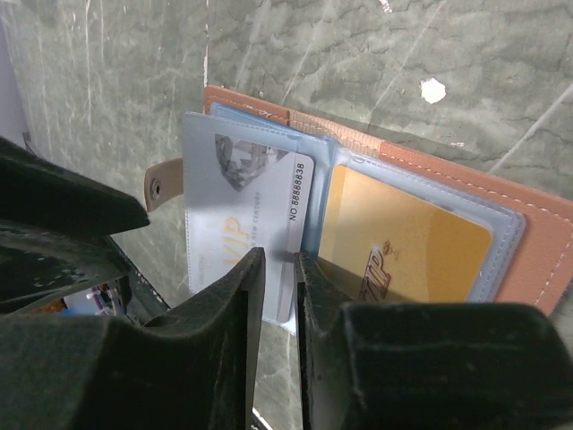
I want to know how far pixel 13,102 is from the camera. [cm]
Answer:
54.5 centimeters from the camera.
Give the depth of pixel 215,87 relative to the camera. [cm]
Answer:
About 16.9 centimeters.
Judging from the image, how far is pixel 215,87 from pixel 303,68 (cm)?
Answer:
Looks like 5.7 centimeters.
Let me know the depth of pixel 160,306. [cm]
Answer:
Its depth is about 32.2 centimeters.
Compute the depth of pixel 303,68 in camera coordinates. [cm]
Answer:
The depth is 13.1 centimeters.
